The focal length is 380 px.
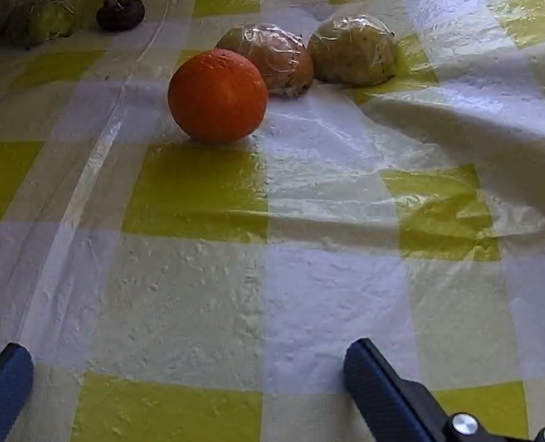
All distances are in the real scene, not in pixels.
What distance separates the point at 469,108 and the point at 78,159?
0.206 m

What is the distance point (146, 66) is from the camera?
22.5 centimetres

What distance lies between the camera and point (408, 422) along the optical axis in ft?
0.248

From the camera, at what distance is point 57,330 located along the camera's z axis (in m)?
0.108

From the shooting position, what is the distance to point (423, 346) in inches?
5.07

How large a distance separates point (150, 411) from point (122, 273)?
0.170ft

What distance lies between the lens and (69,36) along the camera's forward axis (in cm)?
25.5

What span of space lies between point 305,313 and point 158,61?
194mm

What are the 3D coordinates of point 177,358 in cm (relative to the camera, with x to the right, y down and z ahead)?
(-2.9, 4.4, 11.1)

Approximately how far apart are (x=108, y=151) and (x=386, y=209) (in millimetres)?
134

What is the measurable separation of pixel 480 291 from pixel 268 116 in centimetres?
13.9

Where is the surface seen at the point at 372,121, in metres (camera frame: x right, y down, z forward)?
(0.059, -0.057, 0.208)

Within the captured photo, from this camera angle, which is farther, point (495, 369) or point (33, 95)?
point (33, 95)

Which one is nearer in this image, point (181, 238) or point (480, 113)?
point (181, 238)

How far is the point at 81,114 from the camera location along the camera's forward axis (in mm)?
185

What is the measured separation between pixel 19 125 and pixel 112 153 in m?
0.070

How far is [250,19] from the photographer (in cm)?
27.2

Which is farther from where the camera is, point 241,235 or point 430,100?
point 430,100

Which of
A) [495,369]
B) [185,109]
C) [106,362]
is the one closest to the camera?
[106,362]

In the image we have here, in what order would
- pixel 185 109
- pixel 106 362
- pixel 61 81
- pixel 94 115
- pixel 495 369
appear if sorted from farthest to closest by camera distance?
pixel 61 81
pixel 94 115
pixel 185 109
pixel 495 369
pixel 106 362

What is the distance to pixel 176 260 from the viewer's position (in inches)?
5.30

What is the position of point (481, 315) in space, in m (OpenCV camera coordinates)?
(0.092, 0.038, 0.142)

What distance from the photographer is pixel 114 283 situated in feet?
0.406
